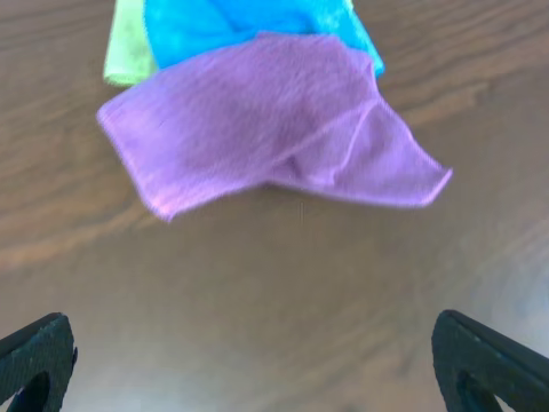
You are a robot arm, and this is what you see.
<question>What distance lies between the cloth at [233, 124] and the tips of the gripper?</question>
<answer>0.200 metres.</answer>
